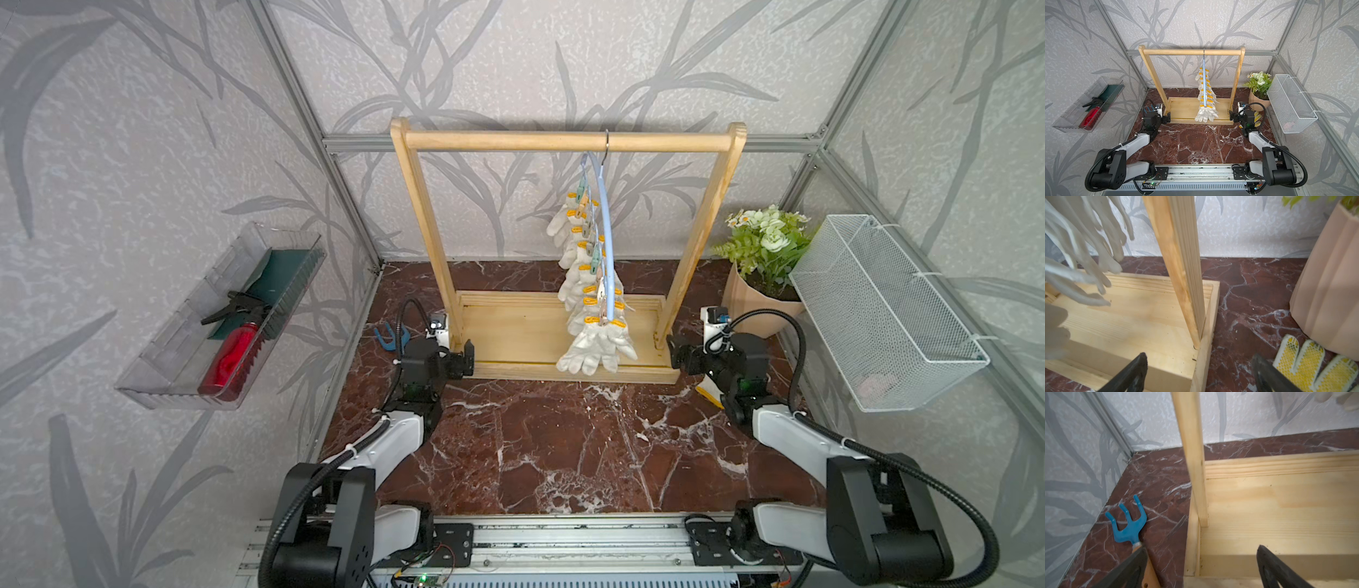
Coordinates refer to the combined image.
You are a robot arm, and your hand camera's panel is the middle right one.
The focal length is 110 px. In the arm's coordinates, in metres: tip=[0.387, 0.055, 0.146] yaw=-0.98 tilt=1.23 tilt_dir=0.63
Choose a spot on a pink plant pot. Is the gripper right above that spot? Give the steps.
Pink plant pot: pixel (1324, 281)
Spot straight below the gripper: (1207, 379)
Offset right in the image ~ 0.176 m
Offset up in the image ~ 0.092 m
Image right, in the arm's axes = (cos(yaw), sin(yaw)) = (cos(-0.98), sin(-0.98)) = (0.557, -0.830)
Image up, in the arm's axes = (-sin(yaw), cos(yaw)) = (0.830, 0.557)
Move = offset right * image right + offset up * image up = 0.176 * (0.557, -0.830) + 0.092 * (0.830, 0.557) = (0.174, -0.095) m
Target = tip + move = (0.387, 0.055) + (0.174, -0.095) = (0.561, -0.040) m
Length of the move = sqrt(0.174**2 + (-0.095)**2) = 0.198 m
Lined up (within 0.02 m)? 0.198 >= 0.02, so no
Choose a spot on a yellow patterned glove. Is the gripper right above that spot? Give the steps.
Yellow patterned glove: pixel (1310, 365)
Spot straight below the gripper: (1207, 379)
Offset right in the image ~ 0.174 m
Offset up in the image ~ 0.021 m
Image right, in the arm's axes = (cos(yaw), sin(yaw)) = (cos(-0.98), sin(-0.98)) = (0.557, -0.830)
Image up, in the arm's axes = (-sin(yaw), cos(yaw)) = (0.830, 0.557)
Move = offset right * image right + offset up * image up = 0.174 * (0.557, -0.830) + 0.021 * (0.830, 0.557) = (0.114, -0.133) m
Target = tip + move = (0.387, 0.055) + (0.114, -0.133) = (0.501, -0.078) m
Length of the move = sqrt(0.114**2 + (-0.133)**2) = 0.175 m
Lined up (within 0.02 m)? 0.175 >= 0.02, so no
